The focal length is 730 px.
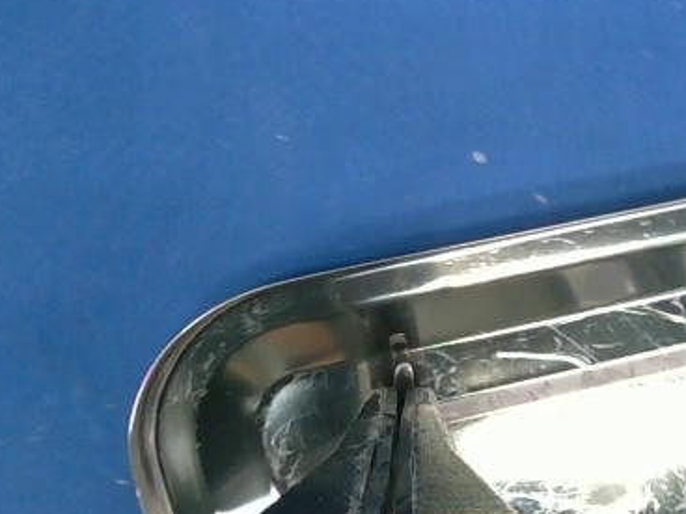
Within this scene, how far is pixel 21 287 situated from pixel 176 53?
0.170 feet

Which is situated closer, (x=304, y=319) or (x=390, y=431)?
(x=390, y=431)

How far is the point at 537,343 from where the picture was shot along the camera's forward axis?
144 millimetres

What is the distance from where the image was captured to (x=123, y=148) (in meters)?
0.137

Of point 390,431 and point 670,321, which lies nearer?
point 390,431

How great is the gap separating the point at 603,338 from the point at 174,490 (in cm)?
9.2

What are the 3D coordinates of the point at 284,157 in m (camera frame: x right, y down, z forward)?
(-0.010, -0.018, 0.137)

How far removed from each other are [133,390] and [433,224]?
66mm

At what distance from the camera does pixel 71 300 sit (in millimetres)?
143

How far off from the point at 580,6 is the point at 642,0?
0.039 ft

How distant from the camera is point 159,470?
5.83 inches

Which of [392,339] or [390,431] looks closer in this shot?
[390,431]

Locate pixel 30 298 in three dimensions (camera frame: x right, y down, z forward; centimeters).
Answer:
(-5.7, 0.8, 14.3)

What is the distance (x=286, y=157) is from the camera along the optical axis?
137mm

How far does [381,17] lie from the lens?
5.18 inches

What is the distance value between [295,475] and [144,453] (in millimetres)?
30

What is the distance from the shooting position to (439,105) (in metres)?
0.134

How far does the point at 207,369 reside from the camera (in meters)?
0.144

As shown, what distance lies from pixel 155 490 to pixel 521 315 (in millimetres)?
81

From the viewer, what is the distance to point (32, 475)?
150 mm

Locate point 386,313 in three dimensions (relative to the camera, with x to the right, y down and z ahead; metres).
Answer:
(0.009, 0.011, 0.141)
